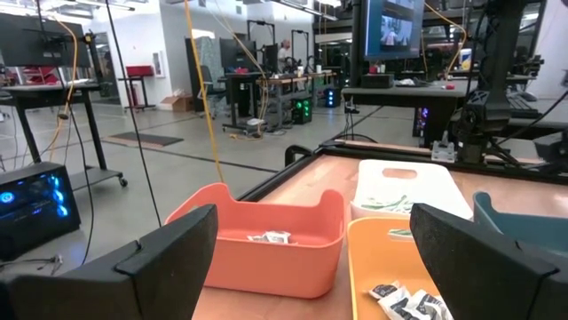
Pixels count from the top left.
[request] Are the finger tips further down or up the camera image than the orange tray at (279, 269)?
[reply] up
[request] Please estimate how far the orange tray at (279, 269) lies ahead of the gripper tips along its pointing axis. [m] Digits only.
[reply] 0.145
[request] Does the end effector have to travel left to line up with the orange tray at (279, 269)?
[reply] yep
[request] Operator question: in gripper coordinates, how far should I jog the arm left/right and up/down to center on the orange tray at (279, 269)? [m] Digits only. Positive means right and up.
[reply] -0.018, -0.150
